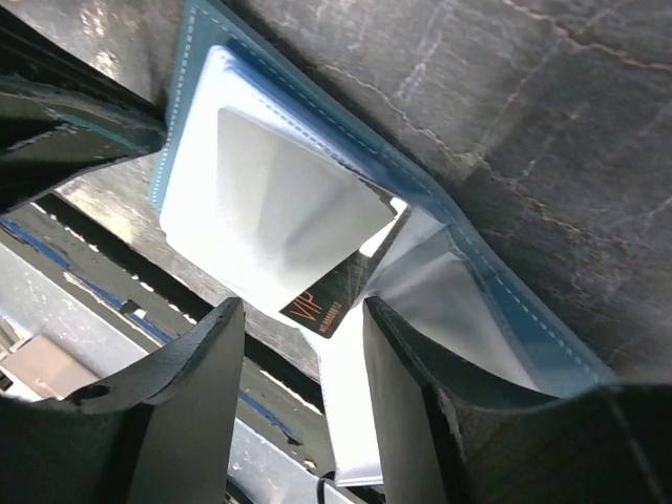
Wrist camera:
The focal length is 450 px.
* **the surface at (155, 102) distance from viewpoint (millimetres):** 146
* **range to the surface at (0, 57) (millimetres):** 94
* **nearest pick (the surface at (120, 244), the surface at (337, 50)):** surface at (337, 50)
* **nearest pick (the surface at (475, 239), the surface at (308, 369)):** surface at (475, 239)
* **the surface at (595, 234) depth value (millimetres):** 103
